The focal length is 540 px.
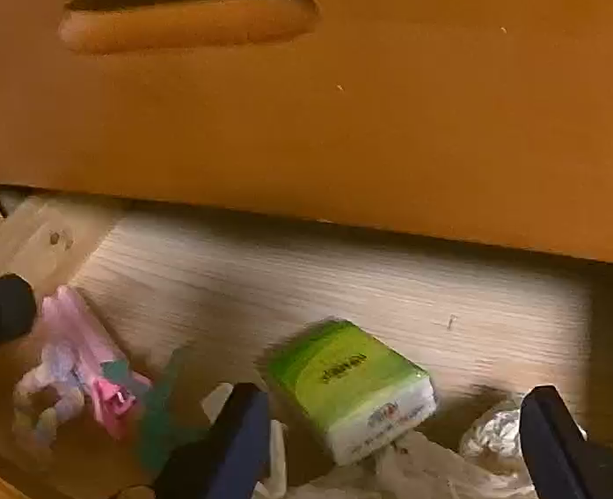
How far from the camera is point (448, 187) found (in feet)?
0.491

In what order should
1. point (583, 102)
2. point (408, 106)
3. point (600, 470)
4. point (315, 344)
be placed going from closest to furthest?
point (600, 470) < point (583, 102) < point (408, 106) < point (315, 344)

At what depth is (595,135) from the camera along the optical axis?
0.390 ft

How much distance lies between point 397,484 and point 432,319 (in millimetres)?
108

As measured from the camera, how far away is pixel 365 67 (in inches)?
5.30

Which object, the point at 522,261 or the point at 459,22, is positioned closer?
the point at 459,22

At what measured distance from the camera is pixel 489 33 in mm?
114

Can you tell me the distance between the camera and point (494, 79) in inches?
4.79

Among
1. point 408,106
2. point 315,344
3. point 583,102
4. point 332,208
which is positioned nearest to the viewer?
point 583,102

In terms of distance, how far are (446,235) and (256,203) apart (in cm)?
6.6

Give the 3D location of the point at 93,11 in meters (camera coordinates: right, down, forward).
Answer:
(-0.075, -0.079, 0.161)

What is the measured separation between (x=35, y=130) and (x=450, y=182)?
175 millimetres

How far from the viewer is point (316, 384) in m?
0.216

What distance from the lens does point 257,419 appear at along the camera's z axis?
0.107m

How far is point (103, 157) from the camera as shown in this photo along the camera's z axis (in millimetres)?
204

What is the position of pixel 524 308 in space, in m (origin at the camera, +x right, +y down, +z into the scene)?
(0.112, 0.031, 0.261)

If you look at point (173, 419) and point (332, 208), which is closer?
point (332, 208)

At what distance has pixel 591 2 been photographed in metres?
0.098

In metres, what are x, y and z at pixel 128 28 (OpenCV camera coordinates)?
(-0.059, -0.070, 0.157)

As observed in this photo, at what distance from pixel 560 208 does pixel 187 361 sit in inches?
8.03

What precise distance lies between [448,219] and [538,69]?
0.055m

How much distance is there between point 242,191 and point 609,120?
0.119 meters

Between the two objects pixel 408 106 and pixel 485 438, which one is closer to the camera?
pixel 408 106
